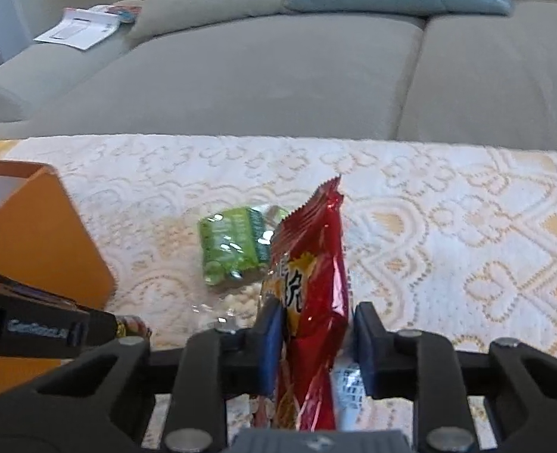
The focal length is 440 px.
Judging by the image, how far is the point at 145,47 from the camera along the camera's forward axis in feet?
2.999

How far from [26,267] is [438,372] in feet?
0.882

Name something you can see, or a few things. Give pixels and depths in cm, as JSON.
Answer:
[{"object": "sofa", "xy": [388, 72], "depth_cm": 58.7}]

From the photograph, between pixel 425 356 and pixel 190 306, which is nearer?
pixel 425 356

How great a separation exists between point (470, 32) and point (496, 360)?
2.223 ft

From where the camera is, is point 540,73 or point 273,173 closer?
point 273,173

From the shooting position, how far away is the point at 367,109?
1.724 feet

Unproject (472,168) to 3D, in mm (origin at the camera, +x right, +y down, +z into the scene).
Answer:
(171, -51, 369)

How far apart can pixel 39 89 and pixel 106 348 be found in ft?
3.193

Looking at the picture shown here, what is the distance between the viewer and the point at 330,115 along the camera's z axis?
522mm

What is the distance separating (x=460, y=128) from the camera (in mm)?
444

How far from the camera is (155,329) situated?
0.303m

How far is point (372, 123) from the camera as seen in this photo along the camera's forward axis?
0.507 meters

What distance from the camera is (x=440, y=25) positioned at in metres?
0.667

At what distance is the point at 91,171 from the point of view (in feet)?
1.675

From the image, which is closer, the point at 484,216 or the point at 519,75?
the point at 484,216

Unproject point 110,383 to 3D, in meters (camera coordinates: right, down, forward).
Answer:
(-0.031, 0.028, 0.074)

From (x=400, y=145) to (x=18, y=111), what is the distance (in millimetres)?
821
